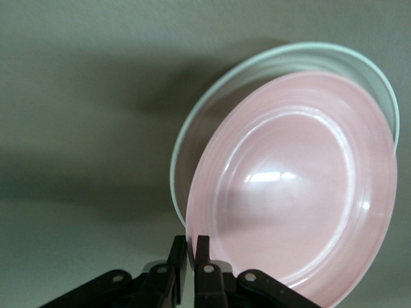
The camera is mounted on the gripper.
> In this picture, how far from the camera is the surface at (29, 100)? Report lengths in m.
around 0.166 m
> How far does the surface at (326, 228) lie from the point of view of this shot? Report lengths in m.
around 0.217 m
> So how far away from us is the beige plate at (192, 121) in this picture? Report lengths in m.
around 0.182 m
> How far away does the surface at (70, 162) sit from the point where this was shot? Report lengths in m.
around 0.190 m
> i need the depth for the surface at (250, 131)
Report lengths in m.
around 0.173 m
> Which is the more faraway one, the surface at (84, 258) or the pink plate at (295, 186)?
the surface at (84, 258)
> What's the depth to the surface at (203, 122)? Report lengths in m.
around 0.186 m
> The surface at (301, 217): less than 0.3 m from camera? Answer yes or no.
yes
